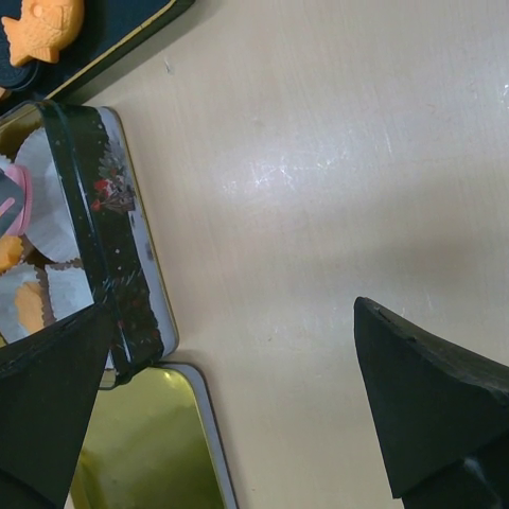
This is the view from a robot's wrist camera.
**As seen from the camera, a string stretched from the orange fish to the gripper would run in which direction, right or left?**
right

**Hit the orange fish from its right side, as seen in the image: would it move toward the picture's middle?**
no

